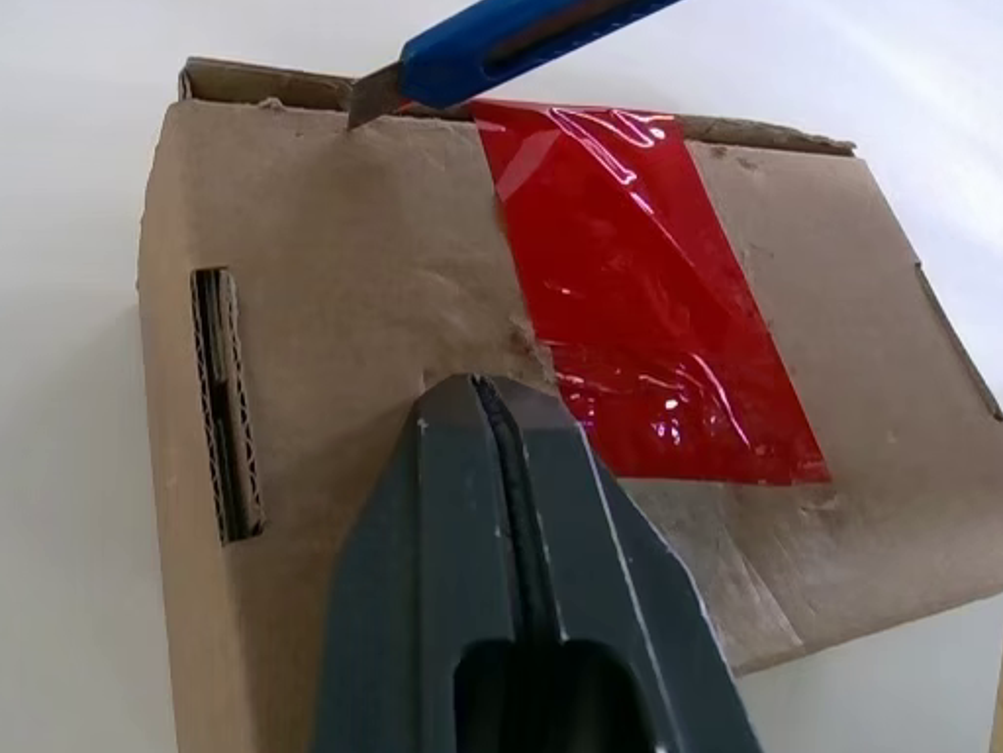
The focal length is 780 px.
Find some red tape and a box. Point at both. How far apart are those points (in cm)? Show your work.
Red tape: pixel (674, 383), depth ≈ 11.8 cm
Box: pixel (326, 269), depth ≈ 10.5 cm
Difference in the image plane ≈ 5.4 cm
Depth difference = 11.8 − 10.5 = 1.3 cm
Distance = √(difference in the image plane² + depth difference²) = √(5.4² + 1.3²) = 5.6 cm
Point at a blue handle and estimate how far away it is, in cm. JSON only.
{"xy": [449, 67], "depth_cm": 10.2}
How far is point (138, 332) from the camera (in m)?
0.145
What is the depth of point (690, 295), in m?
0.125
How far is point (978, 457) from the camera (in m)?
0.133
